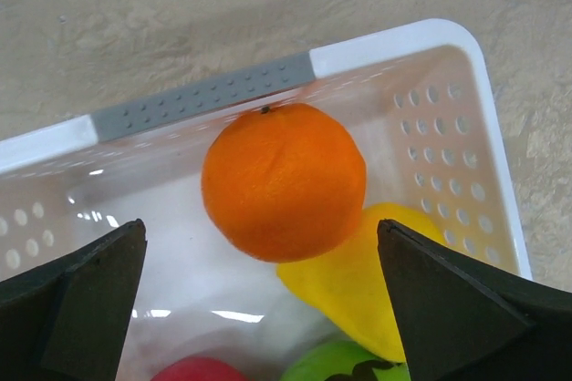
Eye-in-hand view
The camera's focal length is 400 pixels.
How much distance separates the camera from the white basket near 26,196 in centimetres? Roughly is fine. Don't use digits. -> eighteen centimetres
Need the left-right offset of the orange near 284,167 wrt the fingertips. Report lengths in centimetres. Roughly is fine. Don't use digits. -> one centimetre right
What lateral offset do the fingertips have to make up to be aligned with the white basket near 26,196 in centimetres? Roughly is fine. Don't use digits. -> eleven centimetres left
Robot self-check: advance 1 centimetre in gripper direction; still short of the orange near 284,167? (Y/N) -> Y
